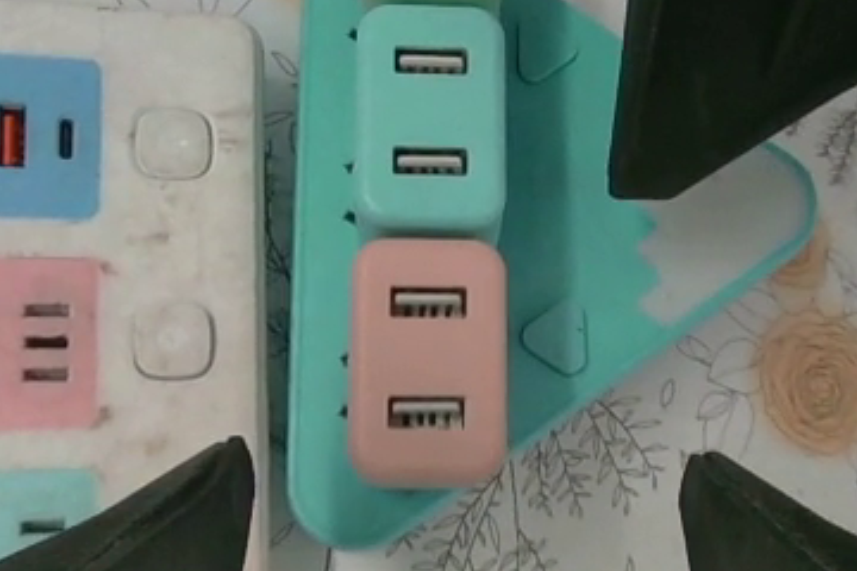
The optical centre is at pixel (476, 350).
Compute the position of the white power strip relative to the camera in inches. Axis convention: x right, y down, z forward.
[-3.3, -0.4, 7.2]
